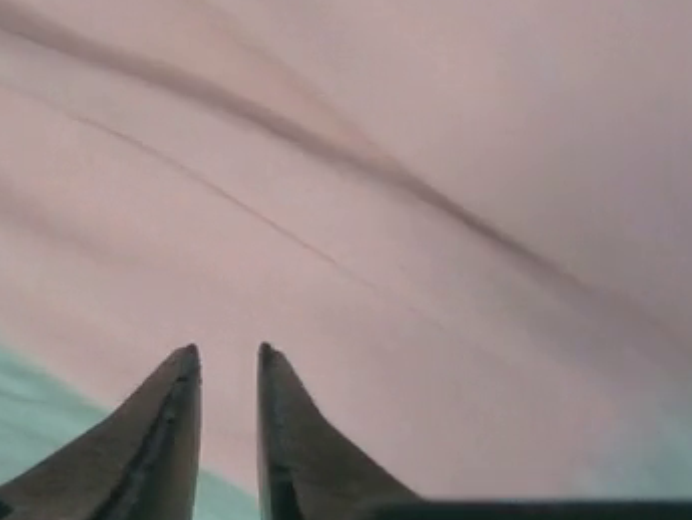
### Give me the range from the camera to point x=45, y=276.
Approximately 24.2 centimetres

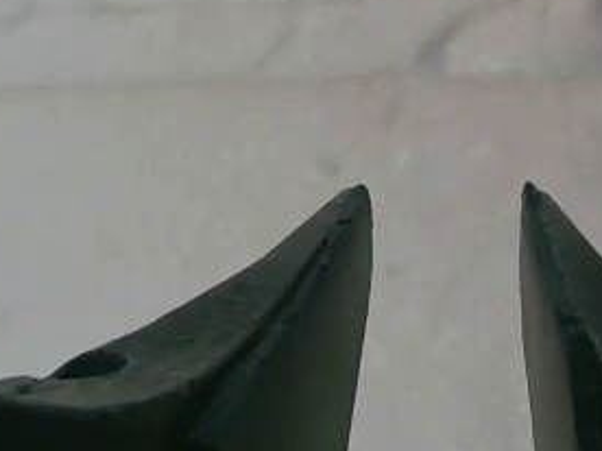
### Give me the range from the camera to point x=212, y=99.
Approximately 24.5 centimetres

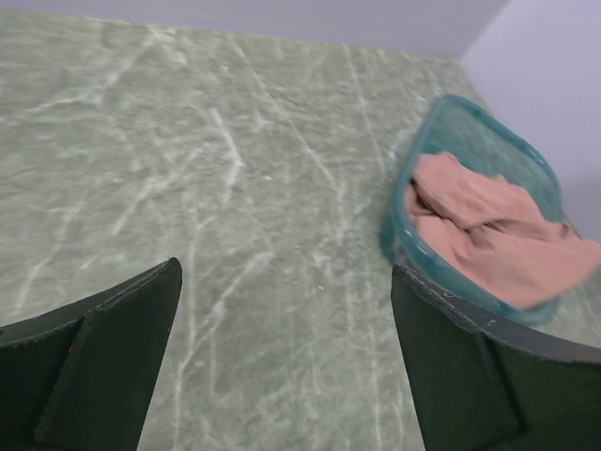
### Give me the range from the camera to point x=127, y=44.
Approximately 49.8 centimetres

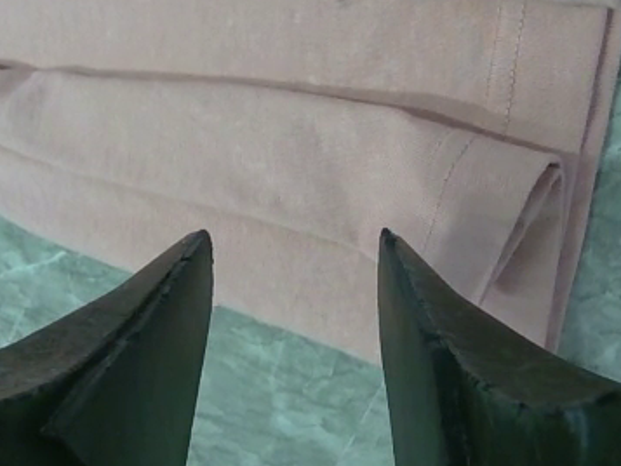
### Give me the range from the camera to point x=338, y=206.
Approximately 21.0 centimetres

